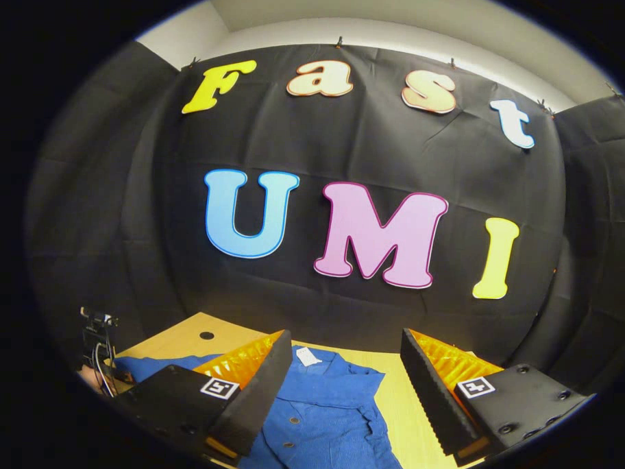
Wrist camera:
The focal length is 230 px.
Prompt: which of the spot at pixel (209,184) and the spot at pixel (486,232) does the camera see from farther away
Response: The spot at pixel (209,184).

Prompt: Between the spot at pixel (232,356) and the spot at pixel (473,230), which is at greater depth?
Response: The spot at pixel (473,230).

Prompt: The spot at pixel (459,239): less than 300 millimeters from camera? Reply YES or NO.
Response: NO.

Prompt: Which is at less depth: the spot at pixel (508,167) or the spot at pixel (295,397)?
Response: The spot at pixel (295,397).

Prompt: Quick check: how far is the spot at pixel (295,397) from the spot at pixel (508,167), in mm? Roughly is fine.
Response: 1152 millimeters.

